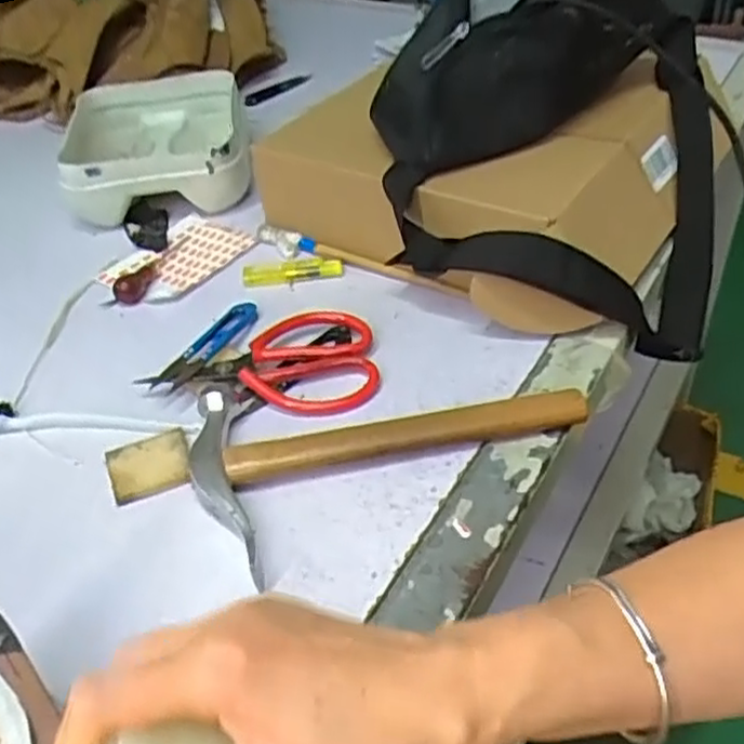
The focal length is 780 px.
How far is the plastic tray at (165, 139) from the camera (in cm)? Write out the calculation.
Edges: (56, 160), (251, 161)
Physical size ≈ 18.1 cm
Size in the image = sqrt((251 - 56)^2 + (161 - 160)^2) = 195 px
Distance = focal length * physical size / size in the image = 780 * 18.1 / 195 = 72.4 cm
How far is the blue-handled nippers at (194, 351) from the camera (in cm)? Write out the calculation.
Edges: (149, 388), (257, 307)
Physical size ≈ 9.5 cm
Size in the image = sqrt((257 - 149)^2 + (388 - 307)^2) = 135 px
Distance = focal length * physical size / size in the image = 780 * 9.5 / 135 = 54.9 cm
